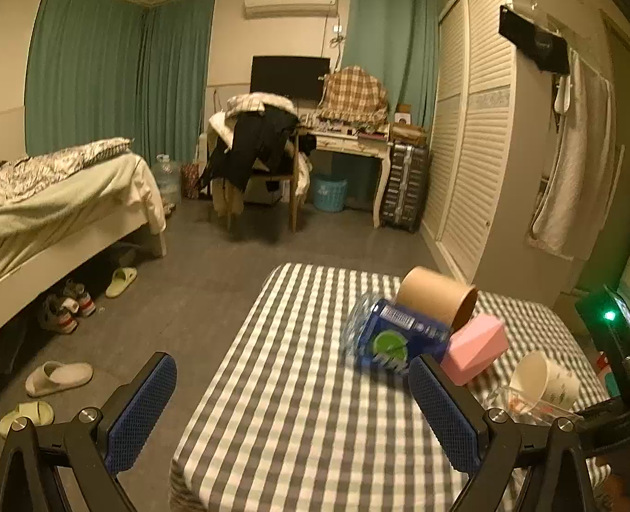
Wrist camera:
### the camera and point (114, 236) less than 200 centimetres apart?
yep

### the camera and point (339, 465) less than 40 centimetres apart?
yep

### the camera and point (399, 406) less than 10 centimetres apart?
nope

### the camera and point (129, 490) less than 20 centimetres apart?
nope

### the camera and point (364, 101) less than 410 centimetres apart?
yep

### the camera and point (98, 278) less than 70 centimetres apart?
nope

